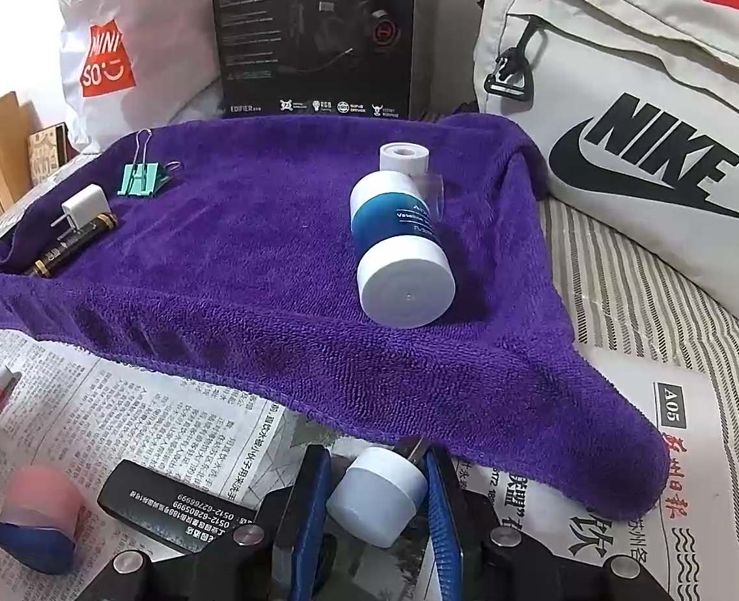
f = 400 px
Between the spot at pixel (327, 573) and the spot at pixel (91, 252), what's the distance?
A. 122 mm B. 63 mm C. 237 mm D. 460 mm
C

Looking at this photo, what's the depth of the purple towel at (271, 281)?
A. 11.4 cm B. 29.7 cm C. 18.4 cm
C

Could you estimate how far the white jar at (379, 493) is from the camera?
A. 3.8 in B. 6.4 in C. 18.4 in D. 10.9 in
A

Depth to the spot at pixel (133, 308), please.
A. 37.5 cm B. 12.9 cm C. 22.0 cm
B

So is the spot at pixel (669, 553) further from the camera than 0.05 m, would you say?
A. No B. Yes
B

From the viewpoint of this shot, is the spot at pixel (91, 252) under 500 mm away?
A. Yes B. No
A

